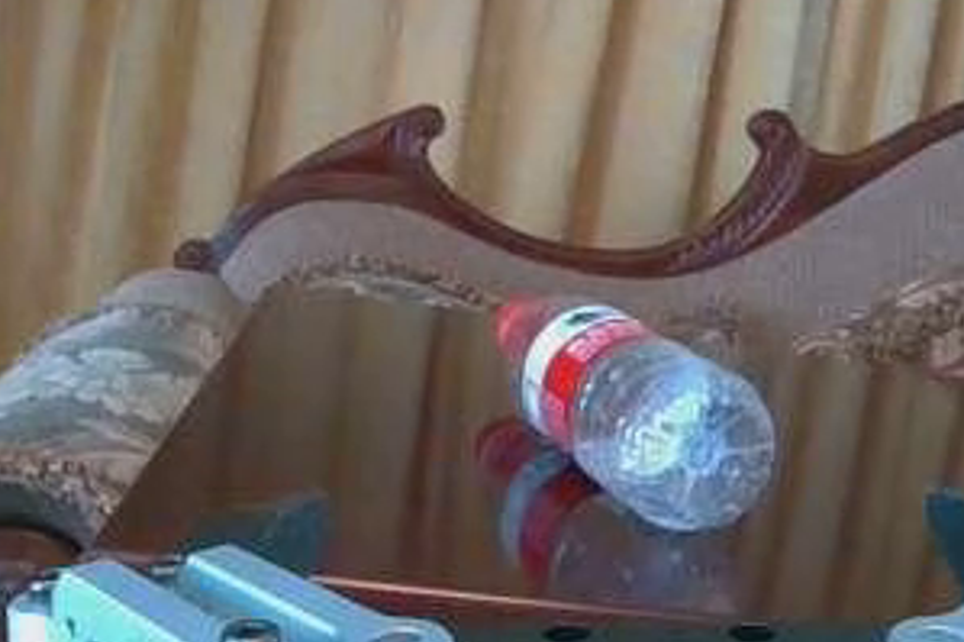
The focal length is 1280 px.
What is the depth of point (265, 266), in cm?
188.1
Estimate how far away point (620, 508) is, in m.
0.502
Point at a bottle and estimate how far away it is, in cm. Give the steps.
Location: (636, 408)
Endpoints: (587, 479), (667, 339)
Size in pixels = √((667 - 587)² + (479 - 339)²) = 161 px
Real size ≈ 6.3 cm
Distance from the camera = focal length × real size / size in pixels = 1280 × 6.3 / 161 = 50.1 cm
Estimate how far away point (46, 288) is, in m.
2.460
